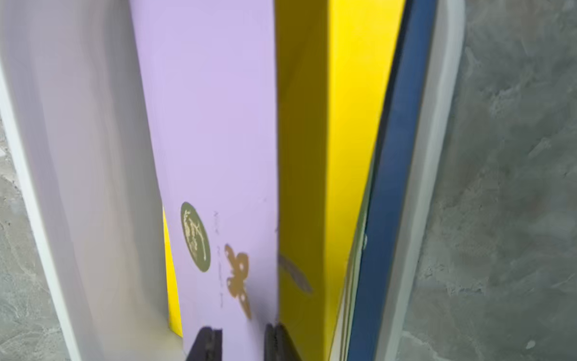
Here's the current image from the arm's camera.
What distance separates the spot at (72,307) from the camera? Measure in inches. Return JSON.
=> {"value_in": 6}
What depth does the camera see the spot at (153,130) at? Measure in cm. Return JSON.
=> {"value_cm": 14}
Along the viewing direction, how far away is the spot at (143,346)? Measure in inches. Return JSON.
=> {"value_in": 7}
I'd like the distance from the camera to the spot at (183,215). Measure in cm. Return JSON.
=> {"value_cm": 13}
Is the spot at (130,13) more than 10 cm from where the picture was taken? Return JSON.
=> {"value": true}
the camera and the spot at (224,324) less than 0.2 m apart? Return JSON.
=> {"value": true}
